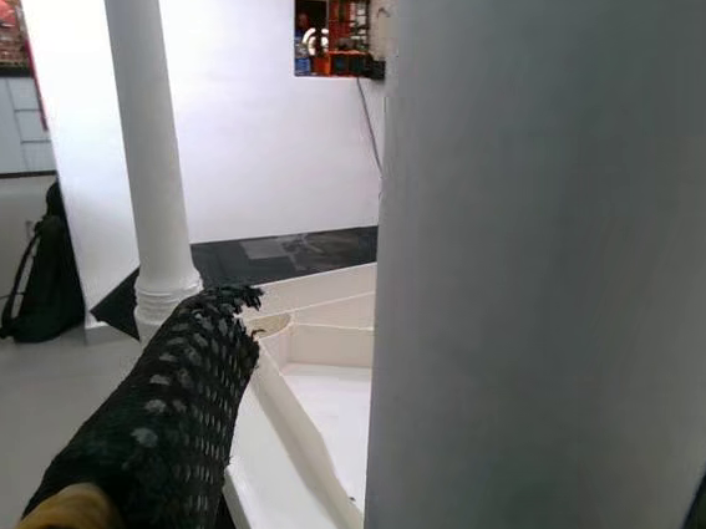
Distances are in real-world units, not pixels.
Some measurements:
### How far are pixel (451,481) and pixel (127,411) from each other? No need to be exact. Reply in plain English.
Around 41mm, point to point.

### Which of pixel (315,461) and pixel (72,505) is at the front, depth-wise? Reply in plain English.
Should be pixel (72,505).

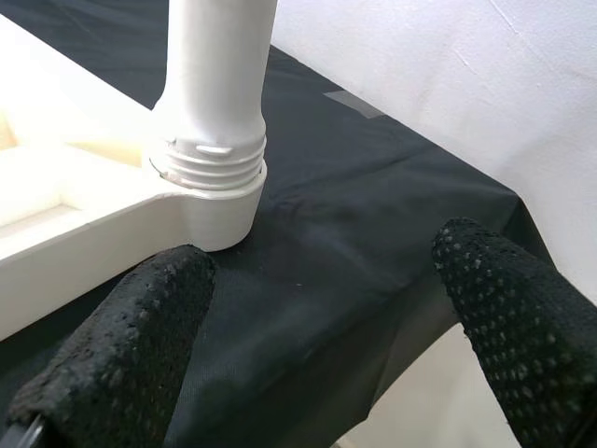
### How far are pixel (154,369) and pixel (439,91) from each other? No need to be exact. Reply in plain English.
Around 435mm, point to point.

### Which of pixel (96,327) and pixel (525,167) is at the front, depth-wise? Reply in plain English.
Should be pixel (96,327).

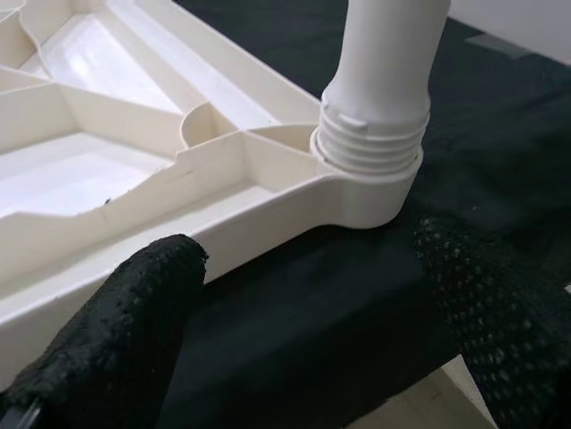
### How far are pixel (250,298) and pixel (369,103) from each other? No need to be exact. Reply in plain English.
Around 93mm, point to point.

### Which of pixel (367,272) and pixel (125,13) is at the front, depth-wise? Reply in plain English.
Should be pixel (367,272).

